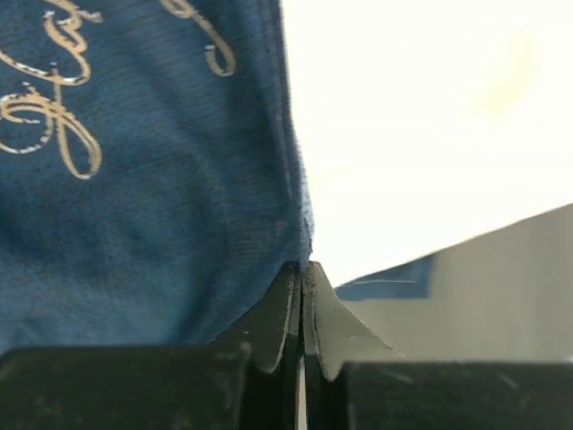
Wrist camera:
Prompt: what depth is pixel (293, 29) at
Response: 19 centimetres

Prompt: Which is at less depth: pixel (392, 194) or pixel (178, 311)?
Response: pixel (178, 311)

Prompt: Which is farther out, pixel (415, 181) or pixel (336, 8)?
Response: pixel (415, 181)

Prompt: Taking depth into account, what's the distance between pixel (293, 29) and pixel (178, 311)?
Response: 13 centimetres

